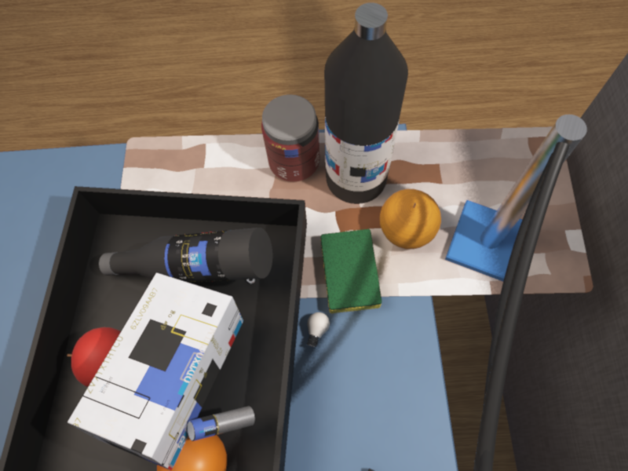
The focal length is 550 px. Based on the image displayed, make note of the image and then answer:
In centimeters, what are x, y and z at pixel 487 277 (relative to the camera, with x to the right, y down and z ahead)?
(23.1, 5.6, 73.4)

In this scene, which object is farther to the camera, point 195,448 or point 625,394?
point 625,394

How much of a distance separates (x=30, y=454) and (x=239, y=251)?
339 millimetres

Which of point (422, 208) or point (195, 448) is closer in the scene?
point (195, 448)

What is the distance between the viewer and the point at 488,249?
0.73 meters

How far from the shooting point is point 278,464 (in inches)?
23.03

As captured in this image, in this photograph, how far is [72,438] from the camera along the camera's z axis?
2.194ft

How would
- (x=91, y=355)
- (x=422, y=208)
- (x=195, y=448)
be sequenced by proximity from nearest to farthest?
1. (x=195, y=448)
2. (x=91, y=355)
3. (x=422, y=208)

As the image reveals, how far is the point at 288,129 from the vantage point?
27.43 inches

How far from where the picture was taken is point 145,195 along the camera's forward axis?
71.1cm

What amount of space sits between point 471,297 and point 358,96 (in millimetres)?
993

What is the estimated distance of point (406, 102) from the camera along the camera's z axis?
1667 mm

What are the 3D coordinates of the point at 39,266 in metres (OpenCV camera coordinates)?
(-0.376, 0.043, 0.759)

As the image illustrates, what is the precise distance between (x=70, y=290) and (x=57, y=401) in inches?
5.39

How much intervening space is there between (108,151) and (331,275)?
390mm

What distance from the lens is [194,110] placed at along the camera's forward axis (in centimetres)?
167.7

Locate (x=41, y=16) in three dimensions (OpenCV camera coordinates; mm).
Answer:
(-903, -724, 1834)

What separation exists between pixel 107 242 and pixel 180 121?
0.97 meters

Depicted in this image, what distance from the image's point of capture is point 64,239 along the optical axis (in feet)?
2.26

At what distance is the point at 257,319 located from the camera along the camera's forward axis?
0.72 meters

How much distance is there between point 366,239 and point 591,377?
46.6 cm

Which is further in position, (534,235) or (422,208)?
(422,208)

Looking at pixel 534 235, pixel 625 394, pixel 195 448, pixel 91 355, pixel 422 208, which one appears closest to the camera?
pixel 534 235
